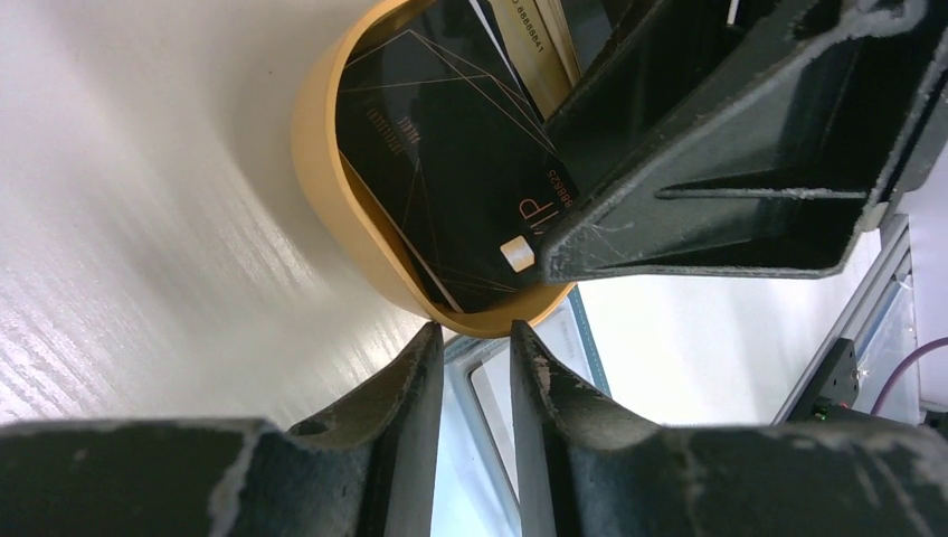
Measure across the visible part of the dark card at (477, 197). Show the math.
Physical size: about 8.3 cm
Opposite edges: (384, 42), (529, 283)
Apparent size = sqrt((529 - 384)^2 + (283 - 42)^2) = 281 px
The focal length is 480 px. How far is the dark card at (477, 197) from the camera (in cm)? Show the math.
Distance from the camera = focal length * physical size / apparent size = 480 * 8.3 / 281 = 14.2 cm
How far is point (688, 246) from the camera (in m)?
0.130
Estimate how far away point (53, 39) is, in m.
0.114
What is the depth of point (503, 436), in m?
0.195
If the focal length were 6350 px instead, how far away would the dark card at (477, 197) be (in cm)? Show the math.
Distance from the camera = focal length * physical size / apparent size = 6350 * 8.3 / 281 = 187.6 cm
